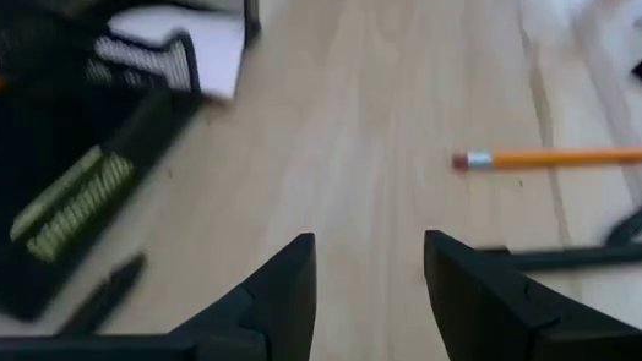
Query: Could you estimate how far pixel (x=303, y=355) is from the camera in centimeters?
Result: 8.4 centimetres
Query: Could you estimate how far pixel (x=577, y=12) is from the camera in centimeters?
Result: 34.0 centimetres
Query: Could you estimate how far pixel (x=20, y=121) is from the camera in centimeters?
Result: 18.4 centimetres
